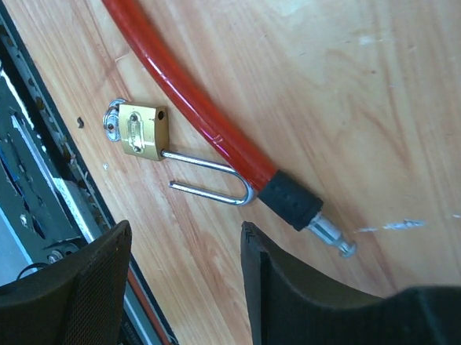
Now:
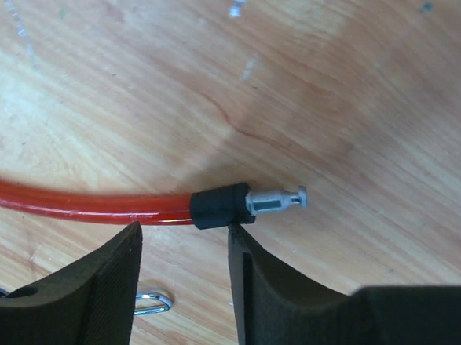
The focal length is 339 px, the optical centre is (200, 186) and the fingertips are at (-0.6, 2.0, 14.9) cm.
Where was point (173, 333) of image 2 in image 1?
[207, 237]
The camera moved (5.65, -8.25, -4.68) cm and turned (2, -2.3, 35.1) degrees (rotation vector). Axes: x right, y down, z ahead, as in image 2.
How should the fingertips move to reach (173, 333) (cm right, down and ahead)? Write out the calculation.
Match in image 1: (207, 237)
Lens distortion: small
Without the rotation = (207, 237) rotated by (-2, 2.3, -35.1) degrees = (252, 231)
Disparity in y = 231 - 333 = -102 px
Pixels from centre = 231 - 186 = 45 px
Depth = (focal length × move down - pixels from centre × move ahead) / disparity = (339 × (-8.25) - 45 × (-4.68)) / (-102) = (-2796.75 - (-210.6)) / (-102) = -2586.15 / (-102) = 25.4 cm
Right of the camera = (x - centre x) × depth / focal length = (173 - 200) × 25.4 / 339 = -2.0 cm
Down from the camera = (y - centre y) × depth / focal length = (333 - 186) × 25.4 / 339 = 11.0 cm
From the fingertips = (right, down, depth) - fingertips = (-2.0, 11.0, 25.4) - (-0.6, 2.0, 14.9) = (-1.4, 9.0, 10.5) cm
Between the fingers? no
